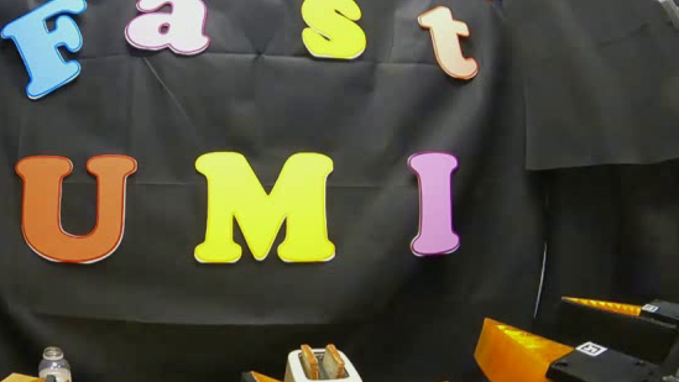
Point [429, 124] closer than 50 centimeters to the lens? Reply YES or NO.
NO
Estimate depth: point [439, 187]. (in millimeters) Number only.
1046
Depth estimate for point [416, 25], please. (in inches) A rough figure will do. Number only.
44
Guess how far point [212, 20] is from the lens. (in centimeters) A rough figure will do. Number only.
94
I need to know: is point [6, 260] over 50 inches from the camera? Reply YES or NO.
NO
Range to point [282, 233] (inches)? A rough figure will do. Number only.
37
